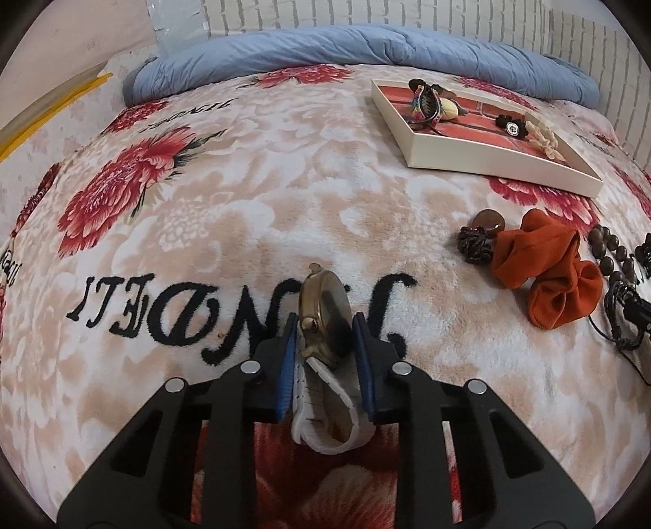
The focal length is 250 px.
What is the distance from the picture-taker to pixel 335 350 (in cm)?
9.9

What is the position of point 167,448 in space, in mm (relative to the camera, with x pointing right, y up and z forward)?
(-39, -47, 39)

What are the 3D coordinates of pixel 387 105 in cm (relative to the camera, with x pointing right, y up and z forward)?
(7.3, 18.0, 24.9)

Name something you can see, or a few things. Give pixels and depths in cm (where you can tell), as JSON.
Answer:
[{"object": "brown disc", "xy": [488, 222], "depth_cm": 16.2}, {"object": "orange scrunchie", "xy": [545, 269]}, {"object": "gold watch", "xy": [326, 322], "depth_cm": 9.9}]

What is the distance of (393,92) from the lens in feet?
1.109

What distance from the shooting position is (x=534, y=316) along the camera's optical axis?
4.43 inches

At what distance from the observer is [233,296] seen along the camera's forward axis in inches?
5.53

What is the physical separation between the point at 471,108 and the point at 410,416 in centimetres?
48.8

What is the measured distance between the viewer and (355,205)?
0.593 ft

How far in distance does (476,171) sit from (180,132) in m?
0.416

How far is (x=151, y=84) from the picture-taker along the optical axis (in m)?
0.559

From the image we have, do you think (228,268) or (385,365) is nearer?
(385,365)

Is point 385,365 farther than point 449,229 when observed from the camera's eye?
No

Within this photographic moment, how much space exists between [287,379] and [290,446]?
4.5 cm

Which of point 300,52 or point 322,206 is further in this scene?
point 300,52

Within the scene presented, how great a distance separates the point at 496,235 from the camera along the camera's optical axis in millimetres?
149

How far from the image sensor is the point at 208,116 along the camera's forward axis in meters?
0.352

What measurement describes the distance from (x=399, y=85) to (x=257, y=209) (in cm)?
33.6
